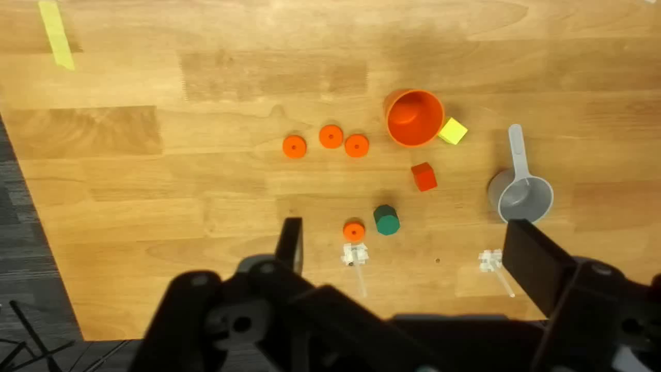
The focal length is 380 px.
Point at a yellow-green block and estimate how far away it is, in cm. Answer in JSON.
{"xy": [453, 130], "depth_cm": 56.9}
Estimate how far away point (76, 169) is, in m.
0.593
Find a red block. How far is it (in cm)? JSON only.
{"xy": [423, 172], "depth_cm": 58.9}
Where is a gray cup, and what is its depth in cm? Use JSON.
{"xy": [519, 191], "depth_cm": 63.3}
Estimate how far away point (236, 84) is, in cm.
55.5
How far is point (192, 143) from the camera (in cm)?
58.6
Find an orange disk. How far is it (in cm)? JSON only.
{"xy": [357, 145], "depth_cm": 59.2}
